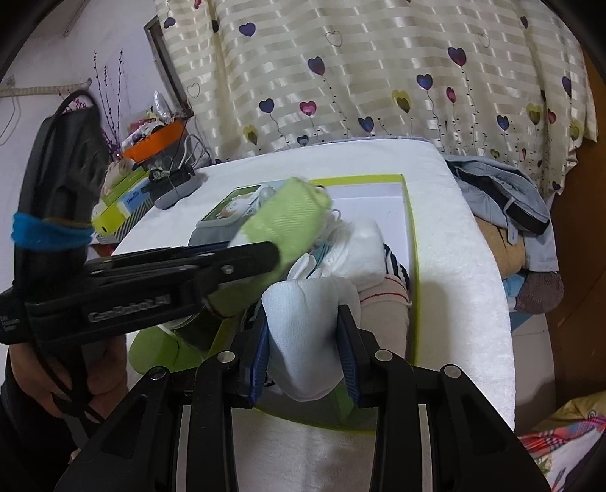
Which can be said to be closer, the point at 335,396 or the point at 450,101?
the point at 335,396

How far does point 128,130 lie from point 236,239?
99.9 cm

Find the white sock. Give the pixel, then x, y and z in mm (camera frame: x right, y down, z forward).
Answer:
[309,322], at (4, 31, 101)

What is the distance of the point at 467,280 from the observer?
175mm

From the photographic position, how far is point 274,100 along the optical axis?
0.583 m

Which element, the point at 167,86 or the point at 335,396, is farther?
the point at 167,86

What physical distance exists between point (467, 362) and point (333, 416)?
10.7 centimetres

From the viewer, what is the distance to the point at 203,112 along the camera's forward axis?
22.81 inches

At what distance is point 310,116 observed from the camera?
0.620 meters

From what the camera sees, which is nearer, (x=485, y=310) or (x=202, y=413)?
(x=202, y=413)

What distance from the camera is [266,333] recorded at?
100 mm

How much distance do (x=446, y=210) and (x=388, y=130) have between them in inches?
17.83

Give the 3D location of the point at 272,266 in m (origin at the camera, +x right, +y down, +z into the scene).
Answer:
(-0.018, 0.008, 0.144)

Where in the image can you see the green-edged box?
(411, 242)

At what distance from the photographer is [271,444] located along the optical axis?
0.427 feet

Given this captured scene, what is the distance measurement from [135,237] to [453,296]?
0.640 meters

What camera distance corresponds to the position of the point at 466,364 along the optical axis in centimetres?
12.8

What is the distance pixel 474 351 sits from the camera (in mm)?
131

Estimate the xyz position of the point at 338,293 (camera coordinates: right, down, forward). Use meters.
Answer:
(0.019, 0.020, 0.116)
